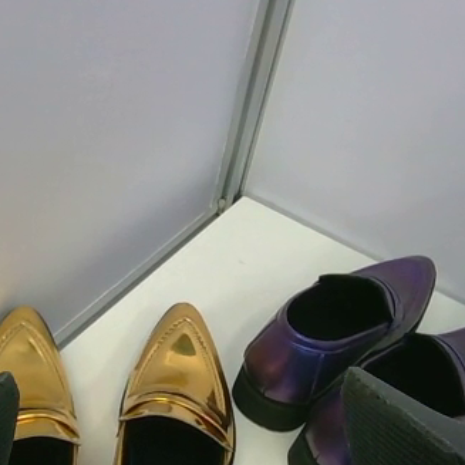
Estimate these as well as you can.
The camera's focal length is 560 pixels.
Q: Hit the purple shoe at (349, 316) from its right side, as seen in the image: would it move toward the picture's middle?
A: Yes.
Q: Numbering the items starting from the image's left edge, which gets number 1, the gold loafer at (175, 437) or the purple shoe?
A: The gold loafer.
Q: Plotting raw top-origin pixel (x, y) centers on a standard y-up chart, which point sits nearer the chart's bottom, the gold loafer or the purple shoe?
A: The purple shoe.
